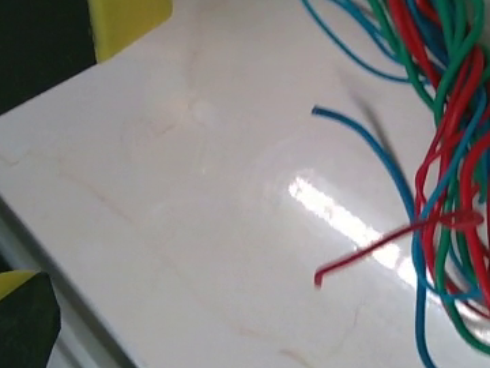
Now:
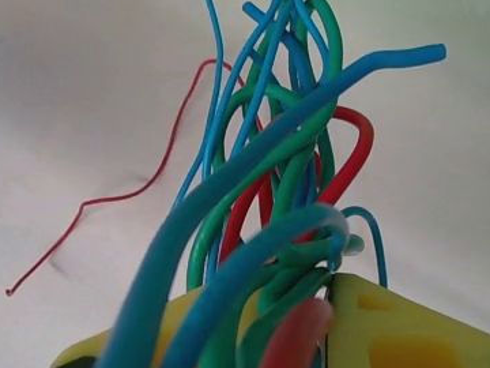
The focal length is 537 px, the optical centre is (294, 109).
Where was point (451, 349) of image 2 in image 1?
on the gripper
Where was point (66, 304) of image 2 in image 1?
[305, 159]
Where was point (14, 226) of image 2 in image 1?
[221, 69]
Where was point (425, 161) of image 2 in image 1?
out of view
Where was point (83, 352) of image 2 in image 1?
on the gripper
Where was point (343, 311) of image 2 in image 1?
on the gripper
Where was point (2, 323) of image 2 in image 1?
[226, 178]
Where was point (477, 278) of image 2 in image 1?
out of view
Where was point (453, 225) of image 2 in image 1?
out of view
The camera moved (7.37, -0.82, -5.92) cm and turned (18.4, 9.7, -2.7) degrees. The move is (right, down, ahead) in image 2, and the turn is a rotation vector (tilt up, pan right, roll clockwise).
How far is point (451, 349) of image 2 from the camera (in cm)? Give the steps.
Same point in image 1: it moves with the camera, so can't triangulate
Estimated depth ≈ 6.6 cm
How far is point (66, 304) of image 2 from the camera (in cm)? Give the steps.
Same point in image 1: (305, 159)
Lens distortion: small
With the camera's turn undone = (305, 159) rotated by (-18.4, -9.7, 2.7) degrees = (203, 345)
Parallax in x = 203 - 66 = 137 px
Pixels from centre = 203 - 294 = -91 px
Depth = (focal length * move right - pixels from centre * move ahead) / parallax = (537 * 7.37 - (-91) * (-5.92)) / 137 = (3957.69 - 538.72) / 137 = 3418.97 / 137 = 25.0 cm
